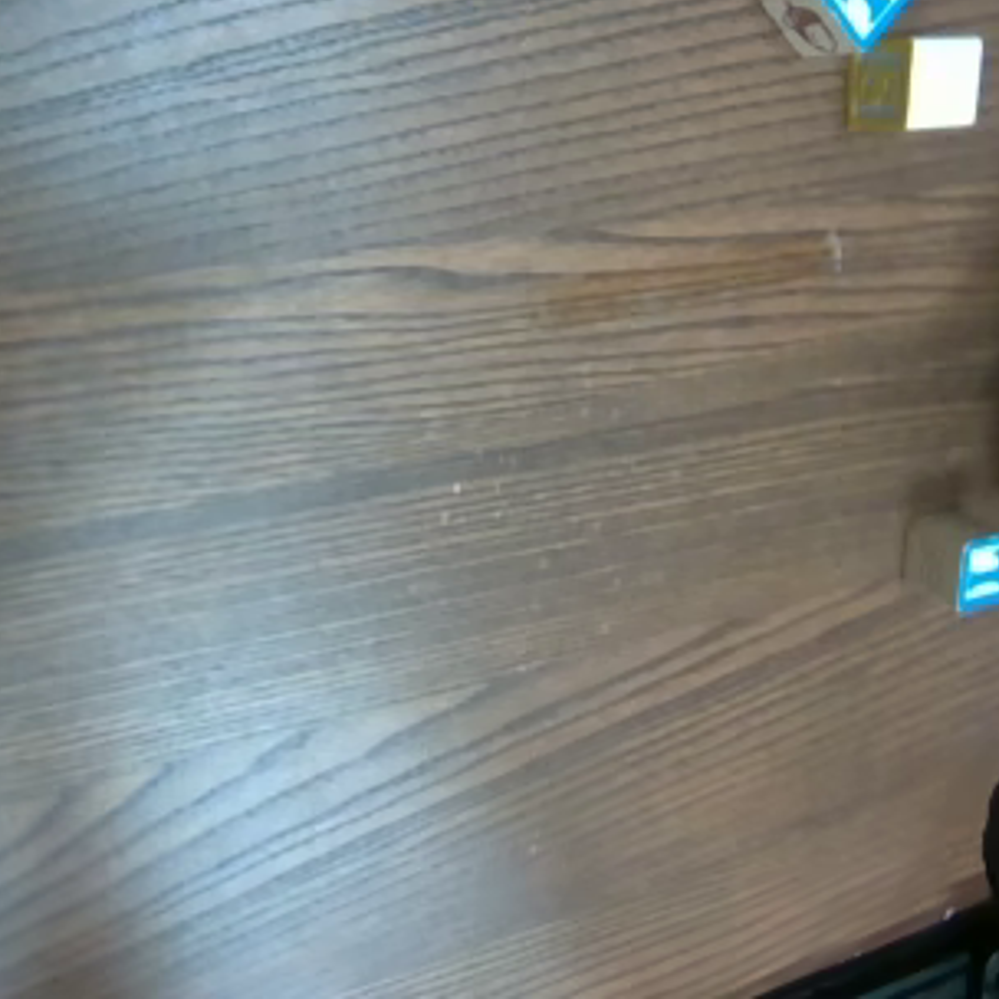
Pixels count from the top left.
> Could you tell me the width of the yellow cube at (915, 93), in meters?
0.030 meters
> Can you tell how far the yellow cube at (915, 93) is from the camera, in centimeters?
35.9 centimeters
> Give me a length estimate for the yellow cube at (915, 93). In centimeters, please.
4.2 centimeters
